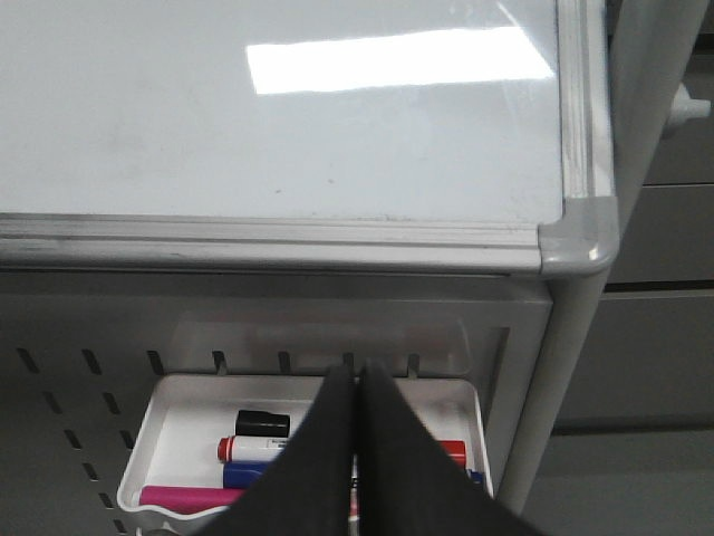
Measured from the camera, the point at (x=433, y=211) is 23.0 centimeters away.
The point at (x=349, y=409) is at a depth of 9.2 centimeters.
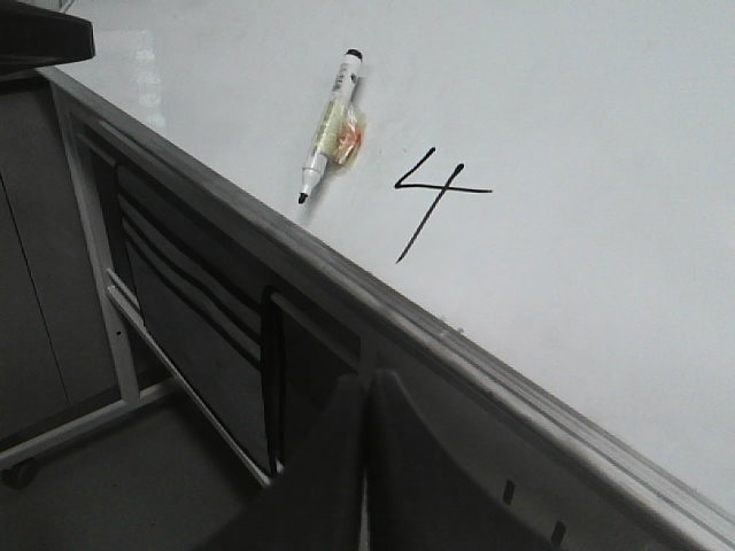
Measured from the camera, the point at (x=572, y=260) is 30.6 centimeters away.
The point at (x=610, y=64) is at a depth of 33.9 centimeters.
